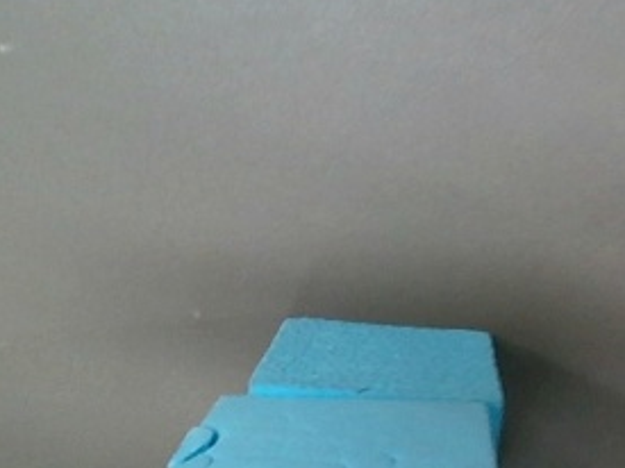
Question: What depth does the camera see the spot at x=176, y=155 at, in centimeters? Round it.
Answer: about 25 cm

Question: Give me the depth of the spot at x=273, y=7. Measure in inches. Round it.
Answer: about 10 in

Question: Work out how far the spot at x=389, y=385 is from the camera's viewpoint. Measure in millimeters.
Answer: about 203 mm

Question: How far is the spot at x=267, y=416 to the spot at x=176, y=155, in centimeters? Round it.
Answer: about 10 cm

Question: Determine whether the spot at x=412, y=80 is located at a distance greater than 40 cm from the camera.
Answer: no

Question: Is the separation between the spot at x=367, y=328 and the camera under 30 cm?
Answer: yes

